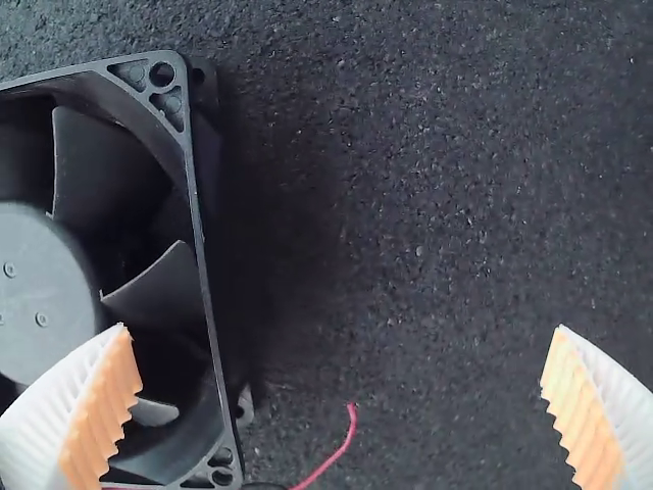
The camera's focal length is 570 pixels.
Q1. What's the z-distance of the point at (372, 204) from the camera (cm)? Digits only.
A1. 13.2

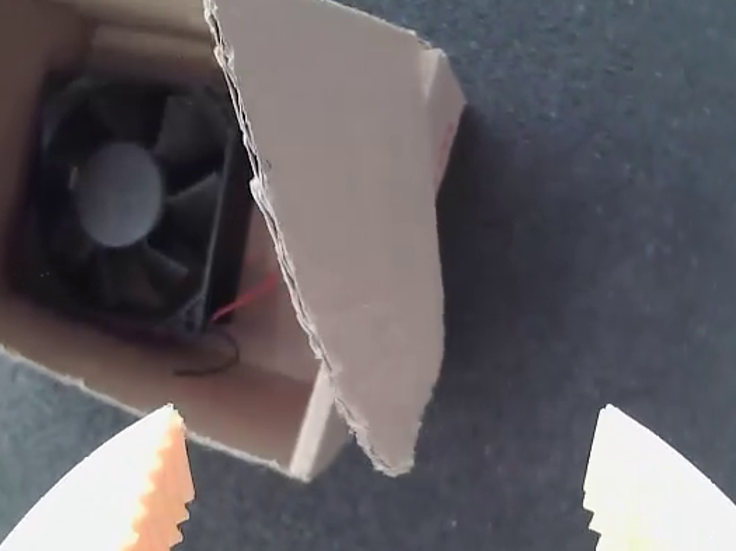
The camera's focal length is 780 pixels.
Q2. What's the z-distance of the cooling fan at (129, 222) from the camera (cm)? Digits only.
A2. 28.0

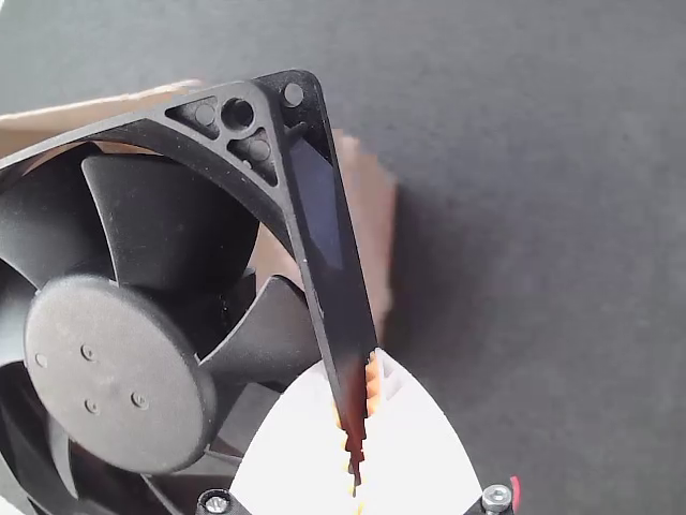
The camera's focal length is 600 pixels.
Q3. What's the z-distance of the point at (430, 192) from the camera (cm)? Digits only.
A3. 36.5

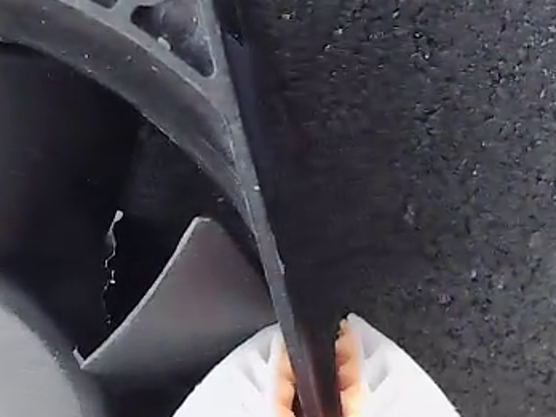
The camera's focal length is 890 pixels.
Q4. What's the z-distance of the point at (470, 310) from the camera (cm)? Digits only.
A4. 12.3

